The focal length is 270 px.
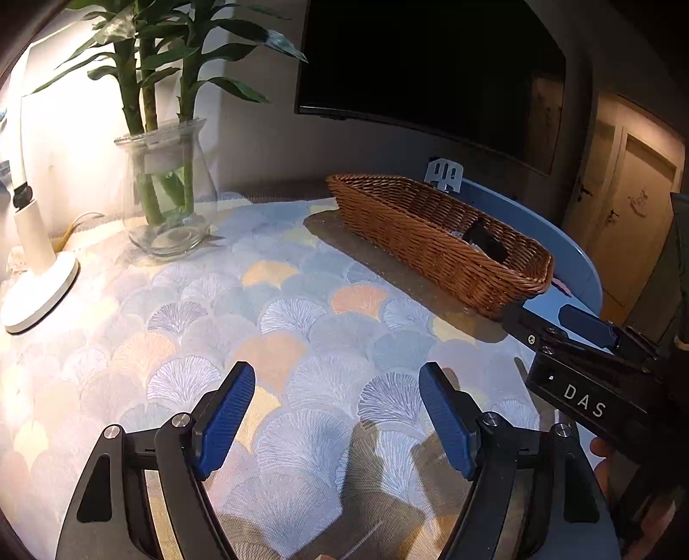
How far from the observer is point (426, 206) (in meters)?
0.40

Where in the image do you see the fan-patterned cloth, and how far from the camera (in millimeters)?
(301, 301), 235 millimeters

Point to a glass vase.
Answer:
[166, 194]

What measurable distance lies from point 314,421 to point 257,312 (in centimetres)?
10.9

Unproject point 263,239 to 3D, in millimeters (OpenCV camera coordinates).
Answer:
(-95, -68, 318)

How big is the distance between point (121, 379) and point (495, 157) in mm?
956

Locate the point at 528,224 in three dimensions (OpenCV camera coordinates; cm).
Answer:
(34.5, -12.7, 38.0)

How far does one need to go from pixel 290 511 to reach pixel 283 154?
0.47 m

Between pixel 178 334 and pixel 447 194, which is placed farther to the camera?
pixel 447 194

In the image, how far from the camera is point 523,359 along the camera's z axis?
20.1 centimetres

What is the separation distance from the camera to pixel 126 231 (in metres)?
0.29

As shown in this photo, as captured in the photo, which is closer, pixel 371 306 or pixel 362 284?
pixel 371 306

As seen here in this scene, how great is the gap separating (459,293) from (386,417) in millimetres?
159

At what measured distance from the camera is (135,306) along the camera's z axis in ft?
0.66

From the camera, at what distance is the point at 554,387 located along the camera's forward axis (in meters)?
0.08

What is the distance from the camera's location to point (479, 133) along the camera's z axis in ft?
1.40

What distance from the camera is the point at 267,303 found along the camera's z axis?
229 mm

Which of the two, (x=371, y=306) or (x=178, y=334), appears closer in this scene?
(x=178, y=334)

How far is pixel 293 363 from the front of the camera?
0.597 feet
